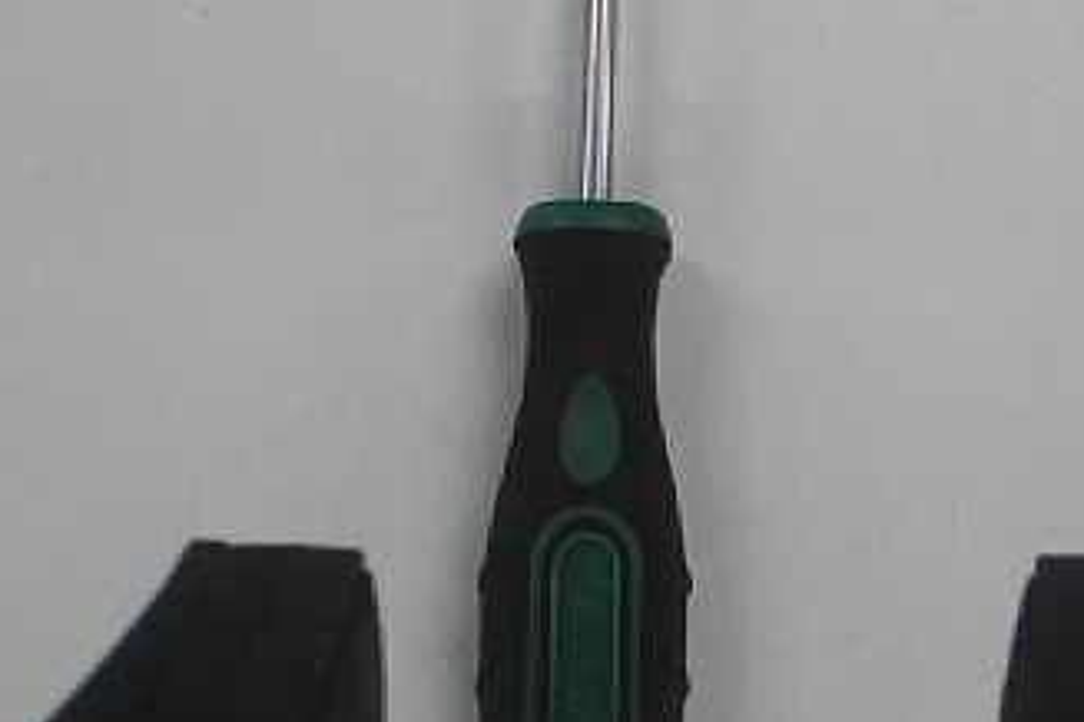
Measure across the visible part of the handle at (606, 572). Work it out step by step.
Real size ≈ 3.2 cm
Endpoints: (485, 569), (687, 575)
Size in the image = √((687 - 485)² + (575 - 569)²) = 202 px
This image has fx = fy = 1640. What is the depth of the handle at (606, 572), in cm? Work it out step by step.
Distance = focal length · real size / size in the image = 1640 · 3.2 / 202 = 26.0 cm
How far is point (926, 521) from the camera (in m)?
0.271
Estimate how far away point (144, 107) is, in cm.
27.8
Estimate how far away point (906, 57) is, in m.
0.284
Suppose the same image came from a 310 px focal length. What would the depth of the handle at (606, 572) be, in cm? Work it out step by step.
Distance = focal length · real size / size in the image = 310 · 3.2 / 202 = 4.9 cm
